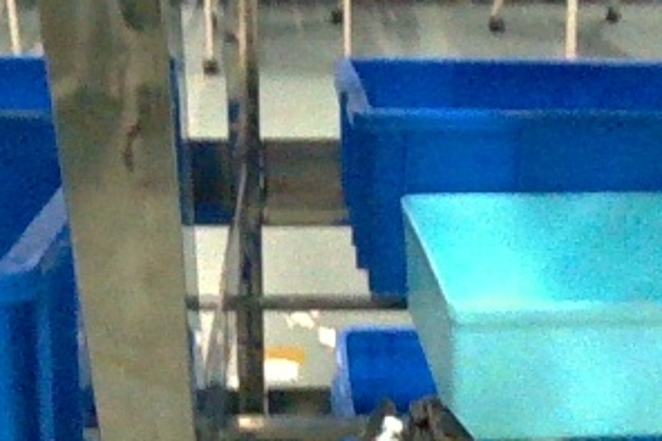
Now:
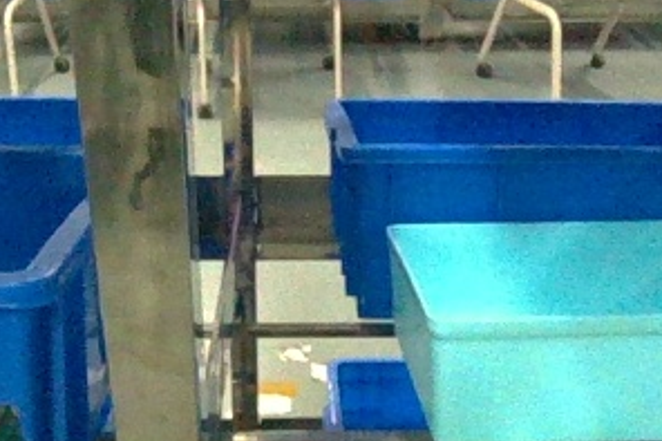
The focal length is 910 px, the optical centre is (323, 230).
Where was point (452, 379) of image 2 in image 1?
[472, 369]
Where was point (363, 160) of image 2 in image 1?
[376, 126]
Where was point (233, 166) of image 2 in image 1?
[238, 128]
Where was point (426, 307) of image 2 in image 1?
[443, 290]
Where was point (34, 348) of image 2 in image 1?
[17, 345]
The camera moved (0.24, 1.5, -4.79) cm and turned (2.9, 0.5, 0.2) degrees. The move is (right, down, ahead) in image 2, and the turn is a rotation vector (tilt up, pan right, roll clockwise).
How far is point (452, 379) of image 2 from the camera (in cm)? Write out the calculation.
In image 1: (472, 369)
Lens distortion: small
With the camera's turn undone = (472, 369) rotated by (-2.9, -0.5, -0.2) degrees = (466, 416)
Disparity in y = 416 − 379 = 37 px
Pixels from centre = 416 − 230 = 186 px
Depth = (focal length × move down − pixels from centre × move ahead) ÷ disparity = (910 × 1.5 − 186 × (-4.79)) ÷ 37 = (1365 − (-890.94)) ÷ 37 = 2255.94 ÷ 37 = 61.0 cm
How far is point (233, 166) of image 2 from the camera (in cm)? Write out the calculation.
In image 1: (238, 128)
Lens distortion: small
With the camera's turn undone = (238, 128) rotated by (-2.9, -0.5, -0.2) degrees = (230, 175)
Disparity in y = 175 − 166 = 9 px, too small to triangulate
Depth ≈ 107.8 cm
